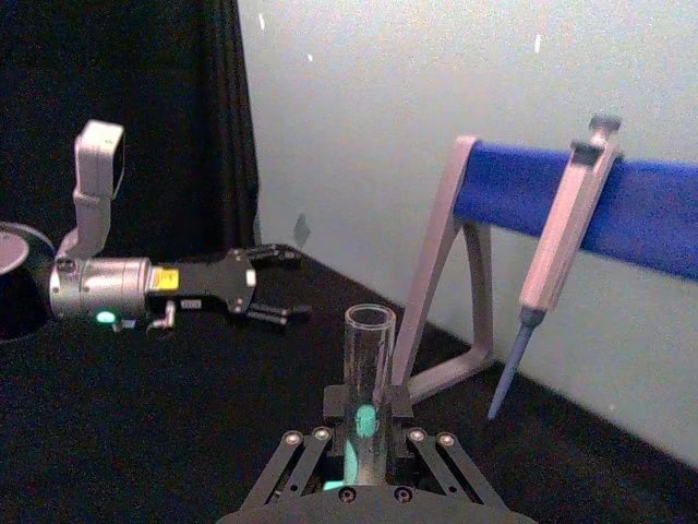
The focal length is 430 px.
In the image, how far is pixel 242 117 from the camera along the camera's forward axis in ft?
3.181

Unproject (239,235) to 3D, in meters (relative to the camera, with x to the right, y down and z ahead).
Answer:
(-0.260, -0.066, 1.046)

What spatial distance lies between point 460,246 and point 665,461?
0.305m

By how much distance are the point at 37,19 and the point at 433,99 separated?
715mm

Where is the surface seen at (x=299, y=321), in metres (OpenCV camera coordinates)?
(-0.045, 0.056, 0.410)

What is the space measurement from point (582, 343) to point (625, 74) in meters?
0.264

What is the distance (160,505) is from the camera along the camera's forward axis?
333 millimetres

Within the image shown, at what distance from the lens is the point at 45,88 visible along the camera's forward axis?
77.9cm

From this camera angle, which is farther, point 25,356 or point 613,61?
point 25,356

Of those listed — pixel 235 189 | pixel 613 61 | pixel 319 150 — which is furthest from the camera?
pixel 235 189

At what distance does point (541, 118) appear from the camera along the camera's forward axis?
445 mm

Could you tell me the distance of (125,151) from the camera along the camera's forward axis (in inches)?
34.88

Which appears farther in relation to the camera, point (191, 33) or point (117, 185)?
point (191, 33)

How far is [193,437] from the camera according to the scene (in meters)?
0.403

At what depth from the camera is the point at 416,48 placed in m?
0.562

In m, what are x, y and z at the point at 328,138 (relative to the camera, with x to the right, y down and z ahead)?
(-0.031, -0.220, 0.761)

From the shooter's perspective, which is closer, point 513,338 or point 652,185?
point 652,185

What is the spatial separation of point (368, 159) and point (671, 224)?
0.476 m

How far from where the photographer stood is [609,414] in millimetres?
445

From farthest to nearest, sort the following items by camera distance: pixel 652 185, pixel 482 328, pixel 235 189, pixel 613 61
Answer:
pixel 235 189, pixel 482 328, pixel 613 61, pixel 652 185

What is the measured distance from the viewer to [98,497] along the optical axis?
340mm

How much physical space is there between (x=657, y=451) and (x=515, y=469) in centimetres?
14.6

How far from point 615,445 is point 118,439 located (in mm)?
470
